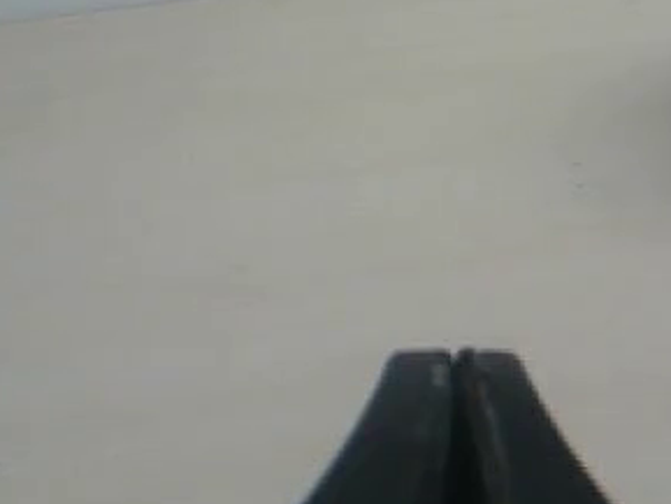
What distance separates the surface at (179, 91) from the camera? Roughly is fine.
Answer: 584 millimeters.
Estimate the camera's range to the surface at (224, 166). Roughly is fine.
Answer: 522 millimeters.
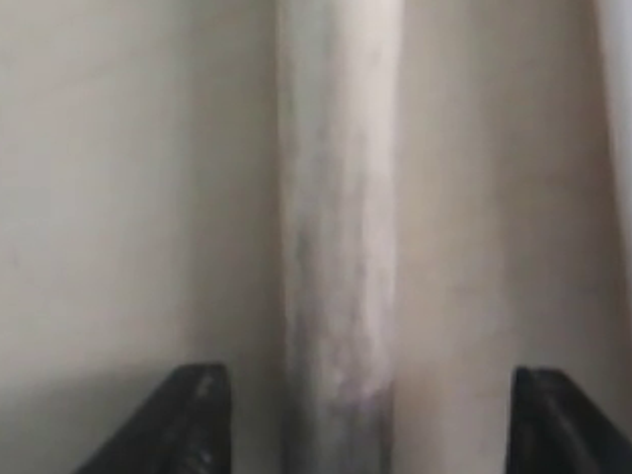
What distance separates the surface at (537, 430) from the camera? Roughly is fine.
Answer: 103 millimeters.
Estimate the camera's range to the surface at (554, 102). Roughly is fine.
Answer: 122 millimeters.
